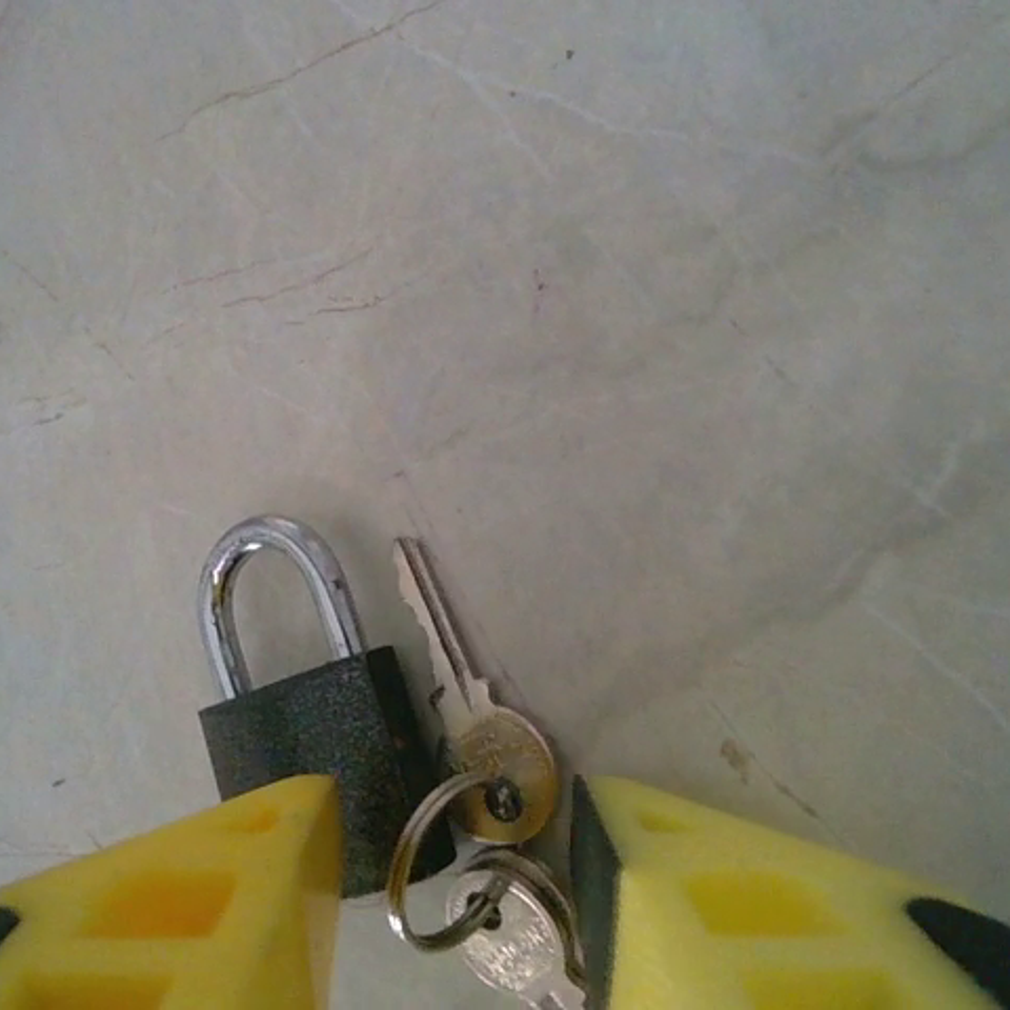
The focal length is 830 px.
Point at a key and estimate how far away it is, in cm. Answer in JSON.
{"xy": [487, 737], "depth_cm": 10.2}
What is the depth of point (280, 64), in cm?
12.1
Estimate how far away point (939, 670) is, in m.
0.078
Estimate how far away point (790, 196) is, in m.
0.084
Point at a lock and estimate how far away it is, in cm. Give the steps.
Location: (337, 720)
Opposite edges: (238, 525), (367, 892)
Span in the image = √((367 − 238)² + (892 − 525)²) = 389 px
Real span ≈ 5.1 cm
Depth = focal length × real span / span in the image = 830 × 5.1 / 389 = 10.9 cm
